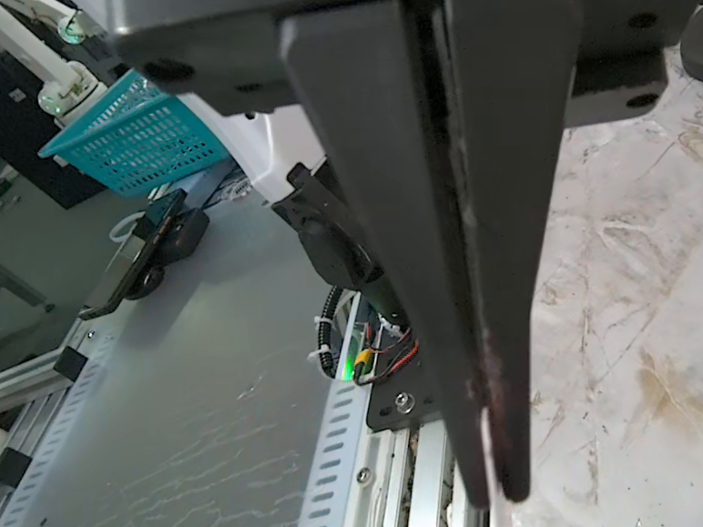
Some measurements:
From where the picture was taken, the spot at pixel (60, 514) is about 61.2 cm away.
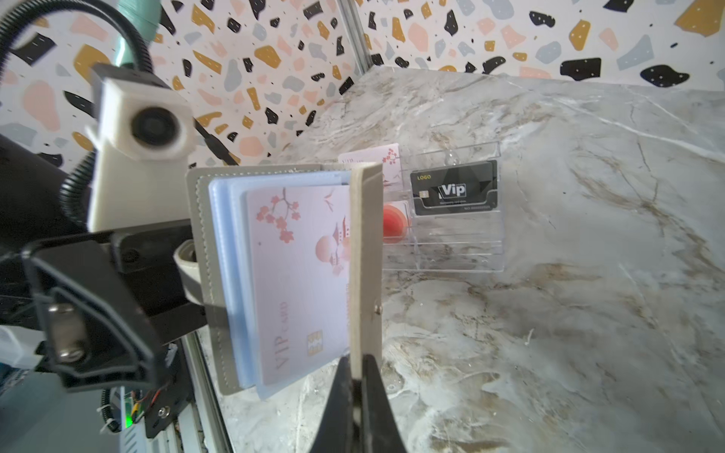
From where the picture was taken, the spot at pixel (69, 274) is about 10.6 cm away.
